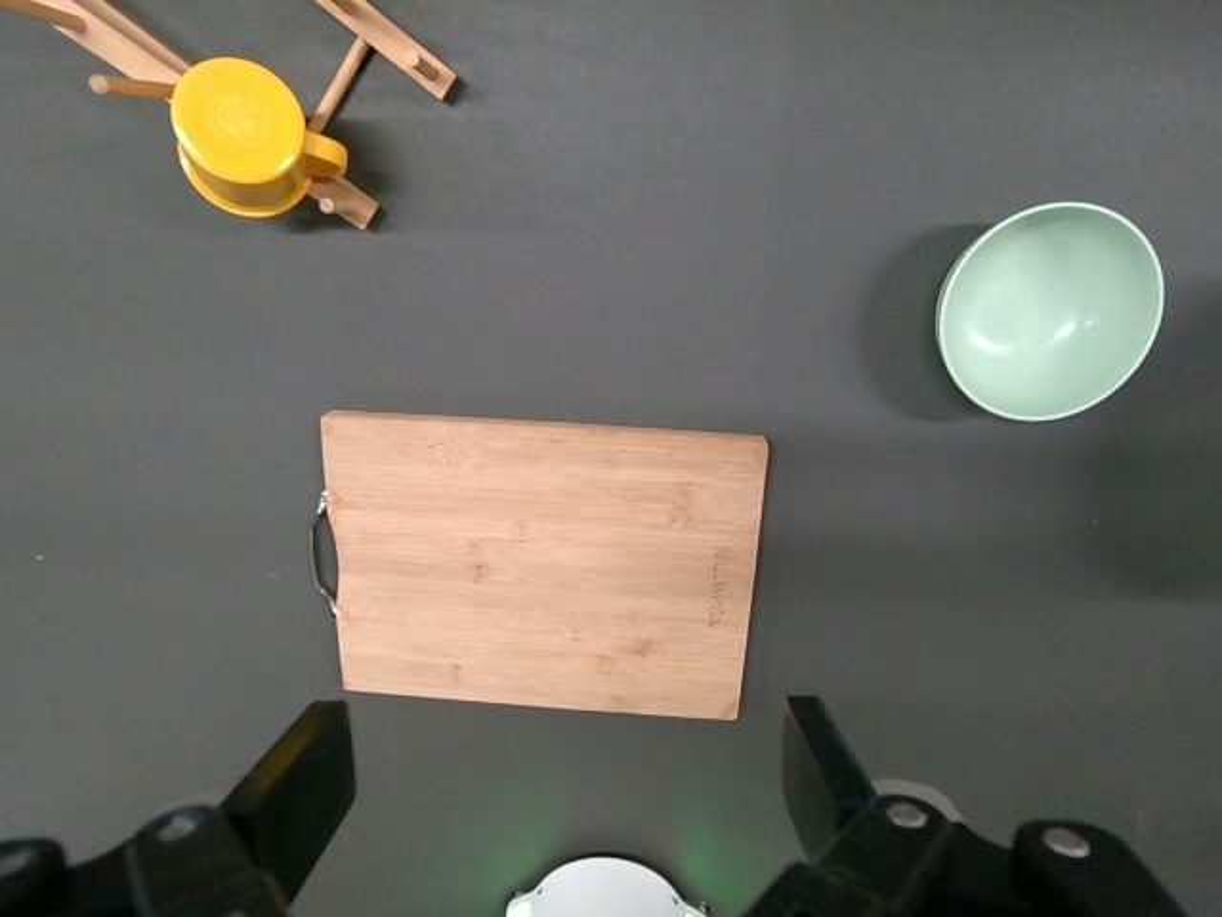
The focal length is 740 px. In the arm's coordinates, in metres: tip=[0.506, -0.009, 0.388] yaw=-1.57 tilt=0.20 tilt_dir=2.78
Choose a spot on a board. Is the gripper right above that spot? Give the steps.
Board: at (537, 564)
Where the gripper would land: (640, 403)
Offset right in the picture ≈ -0.081 m
Offset up in the picture ≈ -0.123 m
Picture right, in the arm's axes = (cos(yaw), sin(yaw)) = (cos(-1.57), sin(-1.57)) = (0.001, -1.000)
Picture up, in the arm's axes = (-sin(yaw), cos(yaw)) = (1.000, 0.001)
Move = offset right · picture right + offset up · picture up = -0.081 · (0.001, -1.000) + (-0.123) · (1.000, 0.001) = (-0.123, 0.081) m
Goal = tip + move = (0.506, -0.009) + (-0.123, 0.081) = (0.383, 0.072) m
Length of the move = √((-0.123)² + 0.081²) = 0.147 m
Lined up (within 0.02 m)? 0.147 ≥ 0.02, so no
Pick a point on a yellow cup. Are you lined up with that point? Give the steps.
Yellow cup: at (249, 151)
Where the gripper would land: (640, 403)
Offset right in the picture ≈ -0.212 m
Offset up in the picture ≈ 0.166 m
Picture right, in the arm's axes = (cos(yaw), sin(yaw)) = (cos(-1.57), sin(-1.57)) = (0.001, -1.000)
Picture up, in the arm's axes = (-sin(yaw), cos(yaw)) = (1.000, 0.001)
Move = offset right · picture right + offset up · picture up = -0.212 · (0.001, -1.000) + 0.166 · (1.000, 0.001) = (0.166, 0.212) m
Goal = tip + move = (0.506, -0.009) + (0.166, 0.212) = (0.672, 0.203) m
Length of the move = √(0.166² + 0.212²) = 0.269 m
Lined up (within 0.02 m)? 0.269 ≥ 0.02, so no
